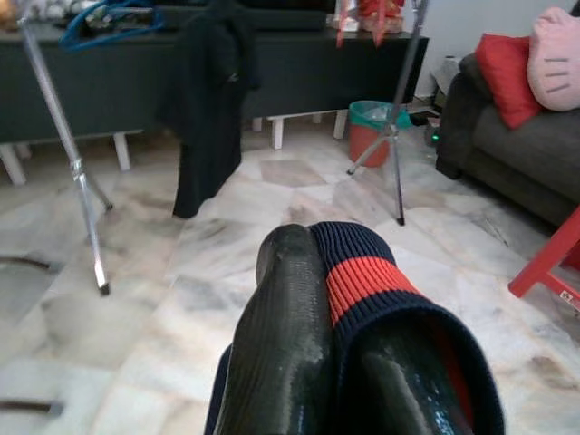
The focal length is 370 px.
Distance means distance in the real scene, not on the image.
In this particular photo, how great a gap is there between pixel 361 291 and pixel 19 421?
0.997m

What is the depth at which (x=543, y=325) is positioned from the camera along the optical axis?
3.517ft

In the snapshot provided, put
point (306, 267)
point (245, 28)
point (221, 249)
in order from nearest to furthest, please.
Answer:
point (306, 267) < point (245, 28) < point (221, 249)

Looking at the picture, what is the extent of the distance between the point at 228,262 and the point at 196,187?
0.259 metres

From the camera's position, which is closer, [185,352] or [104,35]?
[185,352]

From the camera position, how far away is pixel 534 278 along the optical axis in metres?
1.108

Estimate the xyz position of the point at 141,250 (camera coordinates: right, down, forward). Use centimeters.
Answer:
(-48.9, 11.2, 117.7)

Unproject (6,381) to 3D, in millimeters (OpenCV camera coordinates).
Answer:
(-643, 371, 818)

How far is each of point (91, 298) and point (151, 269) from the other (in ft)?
0.582

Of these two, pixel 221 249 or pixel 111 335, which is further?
pixel 221 249

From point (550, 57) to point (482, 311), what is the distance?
3.003 feet

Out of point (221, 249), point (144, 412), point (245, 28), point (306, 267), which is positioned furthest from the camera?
point (221, 249)

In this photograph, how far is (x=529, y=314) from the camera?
1.105 m

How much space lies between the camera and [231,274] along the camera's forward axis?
1129mm

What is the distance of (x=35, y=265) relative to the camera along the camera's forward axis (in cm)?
102.3

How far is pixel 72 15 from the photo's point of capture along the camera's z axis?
4.574 feet

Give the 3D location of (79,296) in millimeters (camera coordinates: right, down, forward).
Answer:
(-594, 225, 1009)

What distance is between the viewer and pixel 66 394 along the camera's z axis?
2.643 ft

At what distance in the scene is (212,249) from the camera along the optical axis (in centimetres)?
120.8

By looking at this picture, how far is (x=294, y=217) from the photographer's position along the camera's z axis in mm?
1388

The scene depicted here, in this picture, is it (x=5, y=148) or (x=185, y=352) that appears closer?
(x=185, y=352)

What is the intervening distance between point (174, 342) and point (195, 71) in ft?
2.213
